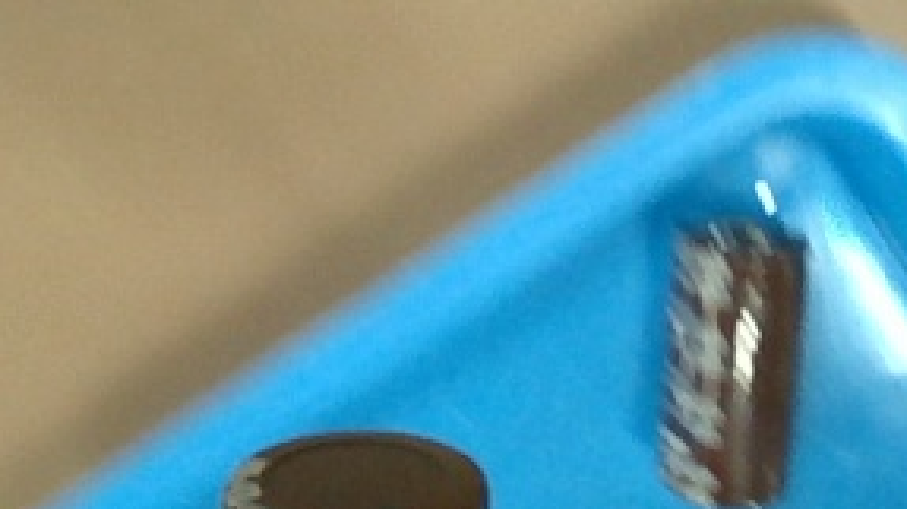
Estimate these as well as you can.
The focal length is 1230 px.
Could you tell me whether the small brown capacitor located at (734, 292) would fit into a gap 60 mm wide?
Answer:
yes
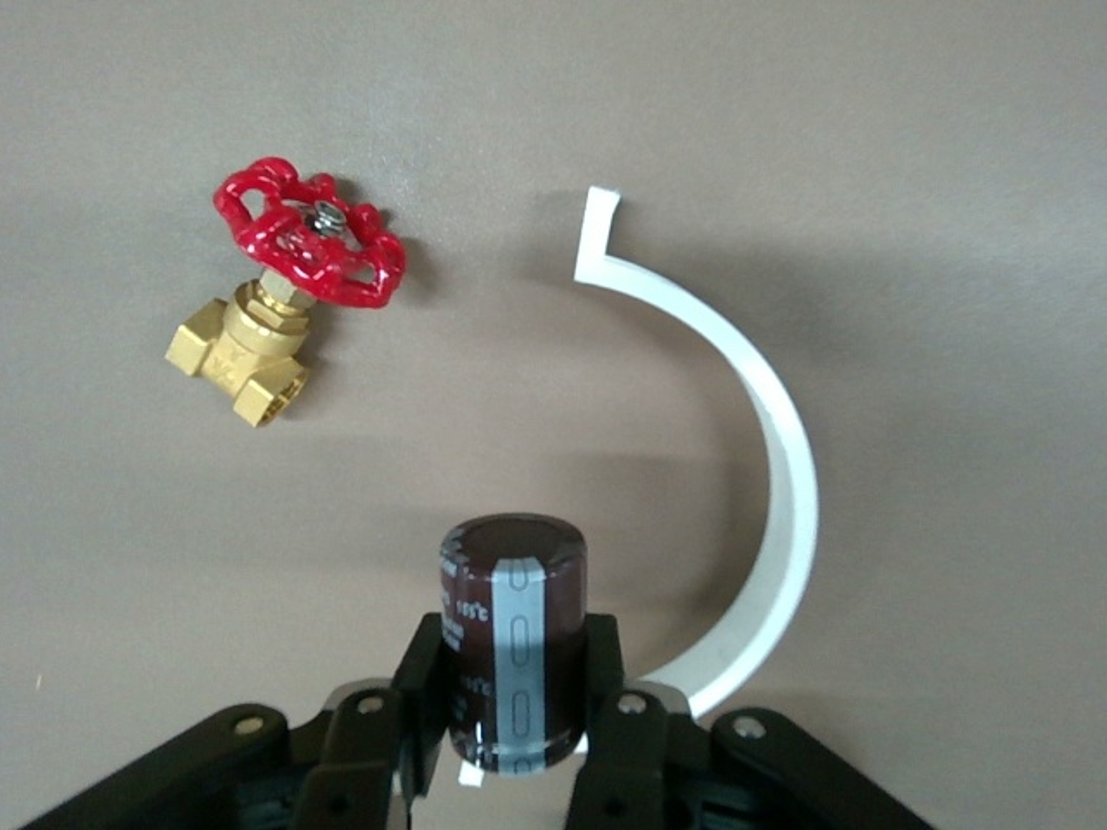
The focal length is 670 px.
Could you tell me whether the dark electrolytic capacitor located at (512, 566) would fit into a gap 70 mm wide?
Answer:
yes
